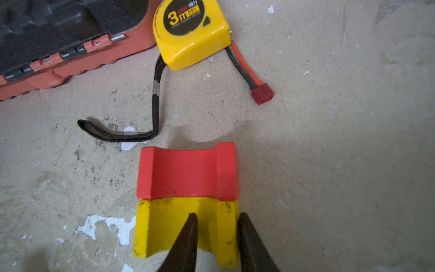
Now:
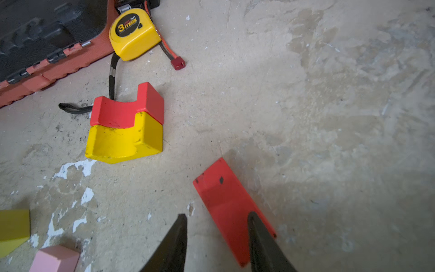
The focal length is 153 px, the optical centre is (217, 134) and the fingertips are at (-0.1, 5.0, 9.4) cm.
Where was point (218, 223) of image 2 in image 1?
out of view
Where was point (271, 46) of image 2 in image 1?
[431, 96]
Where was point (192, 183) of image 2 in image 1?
out of view
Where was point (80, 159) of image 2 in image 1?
[112, 215]
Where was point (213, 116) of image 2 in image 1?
[325, 203]
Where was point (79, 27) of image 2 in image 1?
[110, 12]
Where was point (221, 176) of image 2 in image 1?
out of view
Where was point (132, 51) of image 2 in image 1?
[188, 59]
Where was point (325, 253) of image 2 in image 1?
out of view
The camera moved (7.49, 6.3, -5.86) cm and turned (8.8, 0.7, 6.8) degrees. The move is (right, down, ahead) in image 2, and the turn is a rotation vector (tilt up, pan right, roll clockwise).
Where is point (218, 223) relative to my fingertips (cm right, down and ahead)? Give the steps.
Same point in image 1: out of view, so can't triangulate
Depth by eye: about 10.4 cm
Right of the camera: about 0.1 cm
Down from the camera: about 5.6 cm
Offset = (right, down, depth) - fingertips = (0.1, 5.6, 10.4) - (-0.1, 5.0, 9.4) = (0.2, 0.6, 1.0) cm
Would the fingertips close on that exact spot? maybe
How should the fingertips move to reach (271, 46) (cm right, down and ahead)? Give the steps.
Same point in image 1: (431, 96)
Lens distortion: small
Without the rotation = (431, 96) rotated by (-8.8, -0.7, -6.8) degrees = (414, 97)
Shift in x = 414 - 271 = 143 px
Pixels from centre = 414 - 217 = 197 px
Depth = (focal length * move right - pixels from centre * move ahead) / shift = (153 * 7.49 - 197 * (-5.86)) / 143 = (1145.97 - (-1154.42)) / 143 = 2300.39 / 143 = 16.1 cm
Right of the camera: about 5.7 cm
Down from the camera: about -8.7 cm
Offset = (right, down, depth) - fingertips = (5.7, -8.7, 16.1) - (-0.1, 5.0, 9.4) = (5.8, -13.7, 6.7) cm
Would the fingertips close on that exact spot? no
